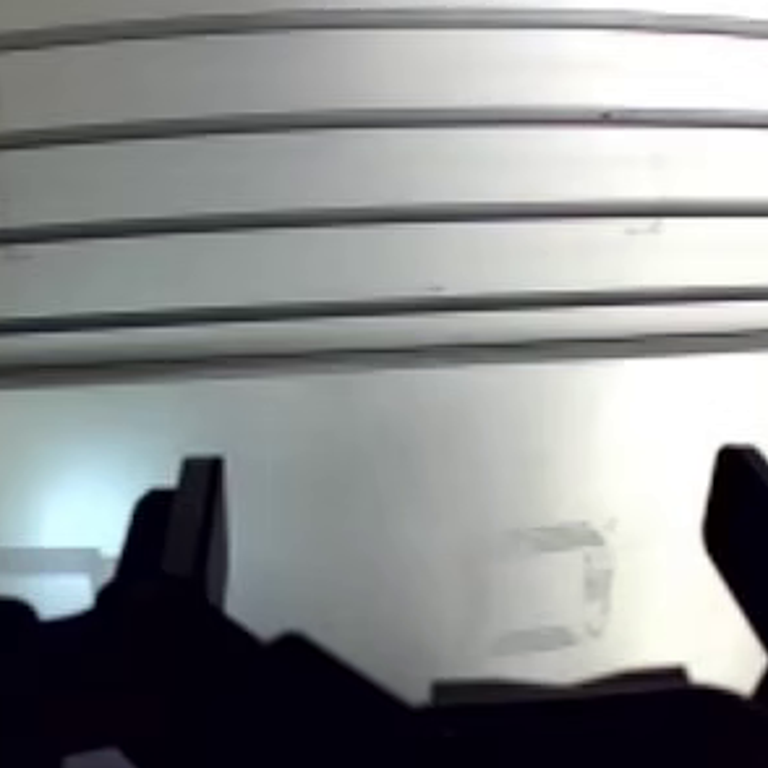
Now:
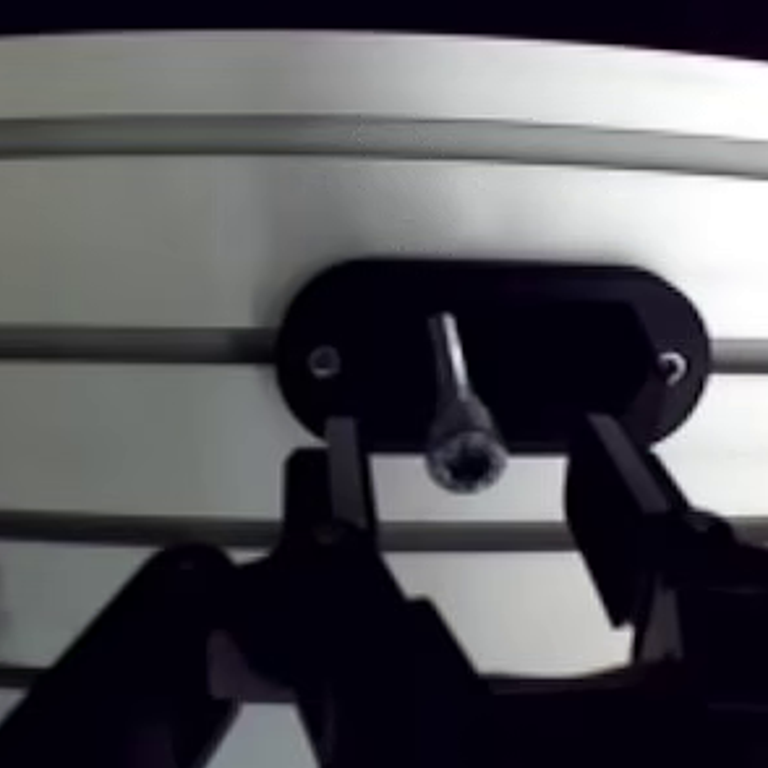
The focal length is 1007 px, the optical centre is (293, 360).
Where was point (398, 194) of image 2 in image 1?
out of view
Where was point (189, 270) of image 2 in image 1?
out of view
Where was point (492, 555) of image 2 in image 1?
out of view
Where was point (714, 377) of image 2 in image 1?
out of view
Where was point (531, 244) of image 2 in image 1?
out of view
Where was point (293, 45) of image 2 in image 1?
out of view
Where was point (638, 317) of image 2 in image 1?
out of view
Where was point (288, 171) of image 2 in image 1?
out of view
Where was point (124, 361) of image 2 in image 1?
out of view
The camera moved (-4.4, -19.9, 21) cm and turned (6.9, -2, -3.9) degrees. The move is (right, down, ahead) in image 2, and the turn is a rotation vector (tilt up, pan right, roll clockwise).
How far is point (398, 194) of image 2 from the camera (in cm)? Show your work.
Same point in image 1: out of view, so can't triangulate
Depth: about 22.7 cm
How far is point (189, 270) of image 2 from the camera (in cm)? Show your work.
Same point in image 1: out of view, so can't triangulate
Depth: about 23.3 cm
